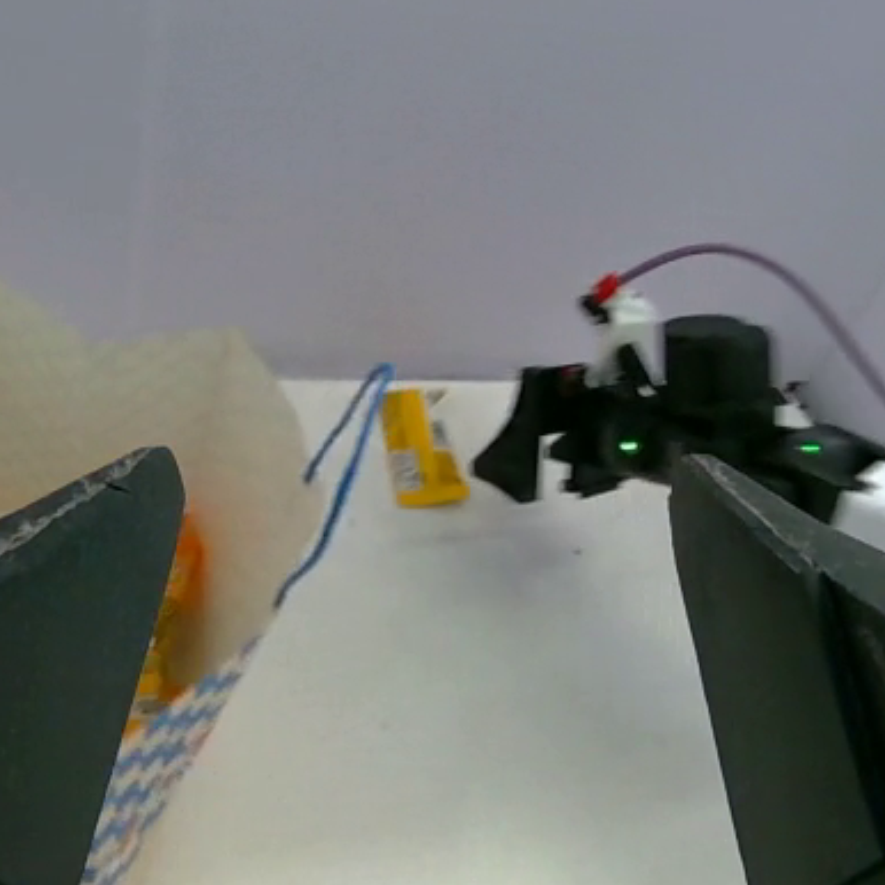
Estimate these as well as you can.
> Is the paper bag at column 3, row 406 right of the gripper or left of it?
left
